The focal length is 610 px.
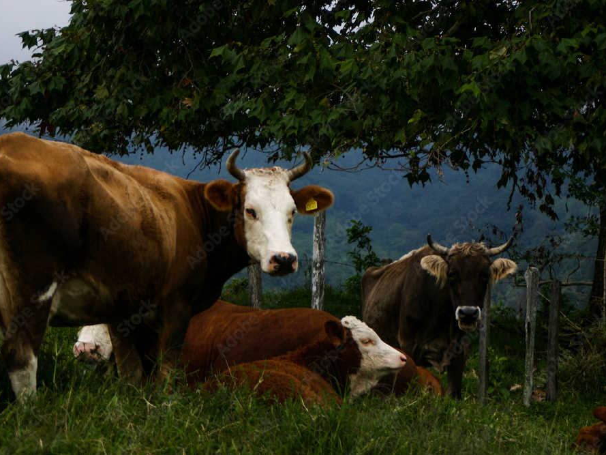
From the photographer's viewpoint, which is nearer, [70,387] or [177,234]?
[70,387]

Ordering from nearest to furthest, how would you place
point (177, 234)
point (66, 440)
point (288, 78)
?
point (66, 440), point (177, 234), point (288, 78)

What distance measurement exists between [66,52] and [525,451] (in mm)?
7589

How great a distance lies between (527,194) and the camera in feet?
36.2

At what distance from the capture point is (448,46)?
6.56 metres

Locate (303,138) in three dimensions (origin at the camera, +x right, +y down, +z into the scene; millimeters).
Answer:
(-1, -1129, 7815)

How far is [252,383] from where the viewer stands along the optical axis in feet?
11.9

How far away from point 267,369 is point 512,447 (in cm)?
149

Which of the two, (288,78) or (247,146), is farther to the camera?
(247,146)

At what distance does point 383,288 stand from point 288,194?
13.2ft

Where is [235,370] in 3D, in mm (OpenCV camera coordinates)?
(-418, 882, 3788)

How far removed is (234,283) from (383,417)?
7.80 meters

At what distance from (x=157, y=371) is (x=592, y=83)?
579 cm

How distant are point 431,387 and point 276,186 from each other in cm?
210

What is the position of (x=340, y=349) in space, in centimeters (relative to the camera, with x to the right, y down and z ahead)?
(27, 87, 439)

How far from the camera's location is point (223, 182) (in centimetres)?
431

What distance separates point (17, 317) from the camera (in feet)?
9.54

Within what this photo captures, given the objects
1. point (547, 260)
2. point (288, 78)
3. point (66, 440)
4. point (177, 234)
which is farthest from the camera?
point (547, 260)

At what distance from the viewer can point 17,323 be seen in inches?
115

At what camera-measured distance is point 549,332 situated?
26.0 ft

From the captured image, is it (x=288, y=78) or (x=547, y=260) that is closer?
(x=288, y=78)

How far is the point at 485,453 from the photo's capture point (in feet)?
10.6

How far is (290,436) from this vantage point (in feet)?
9.49
